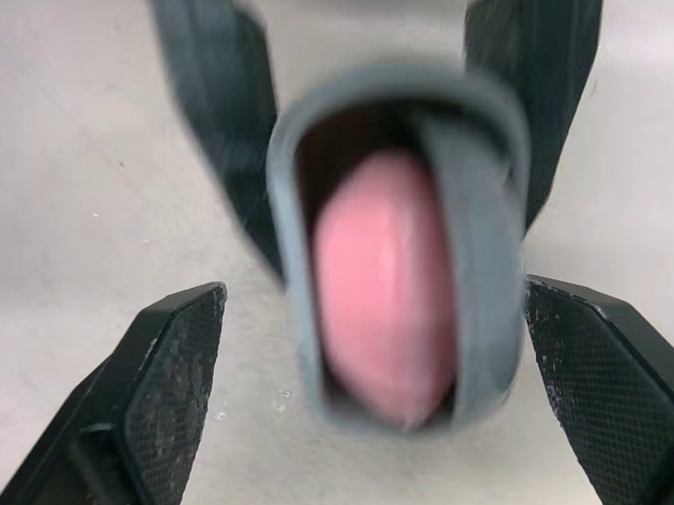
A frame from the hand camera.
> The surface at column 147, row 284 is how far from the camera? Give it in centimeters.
14.3 centimeters
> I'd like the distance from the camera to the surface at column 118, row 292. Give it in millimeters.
143 millimeters
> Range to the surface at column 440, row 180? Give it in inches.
2.4 inches
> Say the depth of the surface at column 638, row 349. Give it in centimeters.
6.3 centimeters
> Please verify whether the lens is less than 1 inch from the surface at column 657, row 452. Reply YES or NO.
NO
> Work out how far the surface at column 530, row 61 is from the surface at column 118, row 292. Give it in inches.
5.4 inches
